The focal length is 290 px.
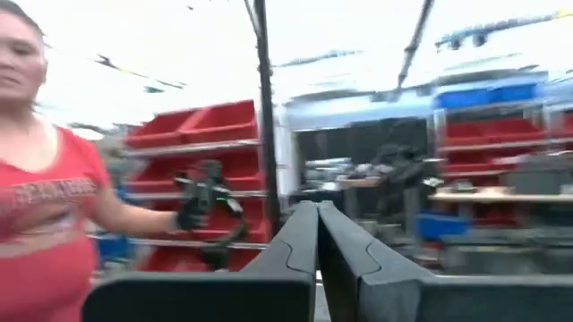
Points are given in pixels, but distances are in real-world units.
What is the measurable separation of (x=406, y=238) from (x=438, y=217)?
1.482ft

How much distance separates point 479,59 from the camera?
3.933 m

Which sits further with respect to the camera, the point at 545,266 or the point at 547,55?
the point at 547,55

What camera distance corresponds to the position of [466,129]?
11.832ft

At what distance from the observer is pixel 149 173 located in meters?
2.054

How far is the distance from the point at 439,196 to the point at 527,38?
8.776ft

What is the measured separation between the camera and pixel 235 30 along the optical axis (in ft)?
10.381

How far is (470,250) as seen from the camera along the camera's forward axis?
218.0 cm

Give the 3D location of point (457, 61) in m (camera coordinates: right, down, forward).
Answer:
(2.370, -1.413, 3.999)

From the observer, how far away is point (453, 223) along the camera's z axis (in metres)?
2.848

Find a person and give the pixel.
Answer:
[40, 179]

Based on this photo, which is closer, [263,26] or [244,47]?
[263,26]

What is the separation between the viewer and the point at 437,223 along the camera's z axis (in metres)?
2.883

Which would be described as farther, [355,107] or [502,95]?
[355,107]

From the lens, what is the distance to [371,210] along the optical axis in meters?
2.979

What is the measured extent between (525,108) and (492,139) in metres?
0.525

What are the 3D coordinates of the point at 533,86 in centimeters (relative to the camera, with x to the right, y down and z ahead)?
(282.9, -88.1, 330.3)

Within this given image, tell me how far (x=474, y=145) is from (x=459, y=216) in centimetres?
91.8
